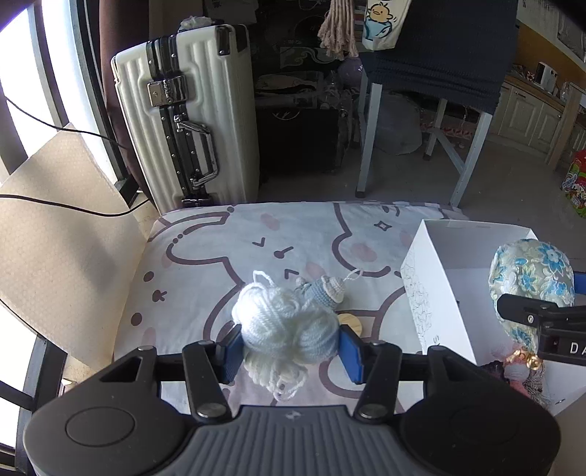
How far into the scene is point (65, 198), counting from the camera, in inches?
12.3 in
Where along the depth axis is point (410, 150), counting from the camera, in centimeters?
101.8 cm
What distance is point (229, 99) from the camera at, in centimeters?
40.5 cm
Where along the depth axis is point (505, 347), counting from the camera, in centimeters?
34.4 cm
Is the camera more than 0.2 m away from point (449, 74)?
Yes
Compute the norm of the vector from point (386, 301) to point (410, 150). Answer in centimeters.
89.6 cm
